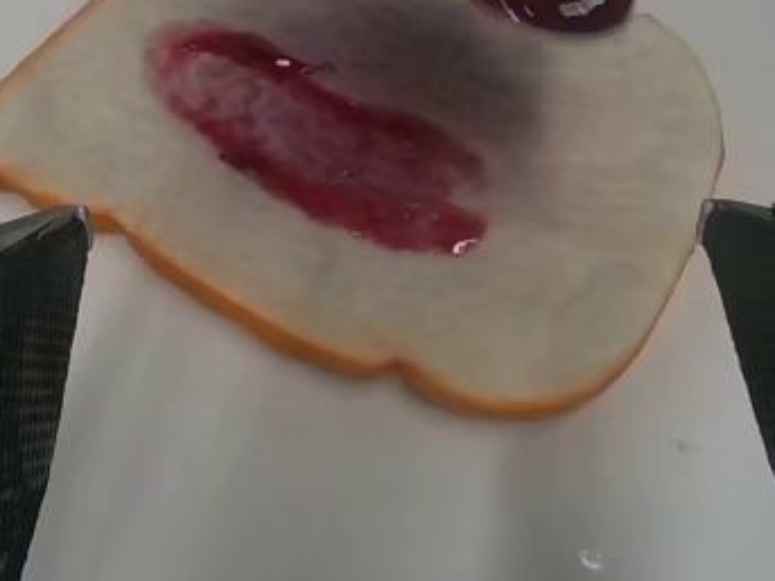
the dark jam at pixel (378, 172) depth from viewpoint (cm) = 17
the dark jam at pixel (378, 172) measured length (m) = 0.08
